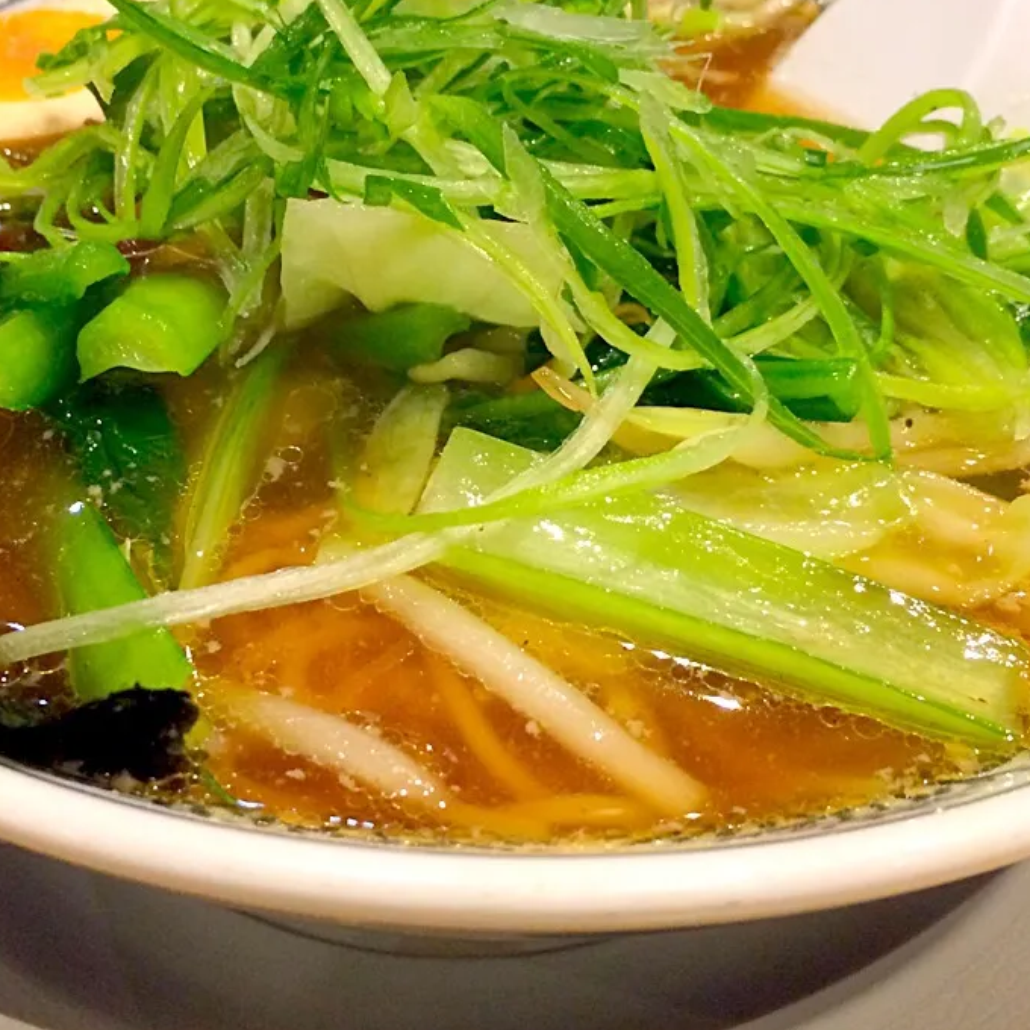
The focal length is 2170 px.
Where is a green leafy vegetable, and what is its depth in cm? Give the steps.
Position in the image: (741, 603)
Endpoints: (427, 490), (1023, 708)
Apparent span = sqrt((1023 - 427)^2 + (708 - 490)^2) = 635 px
Real span ≈ 8.3 cm
Depth = focal length * real span / apparent span = 2170 * 8.3 / 635 = 28.4 cm
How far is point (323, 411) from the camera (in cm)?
31.5
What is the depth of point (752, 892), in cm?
24.7
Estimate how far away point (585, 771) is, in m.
0.28
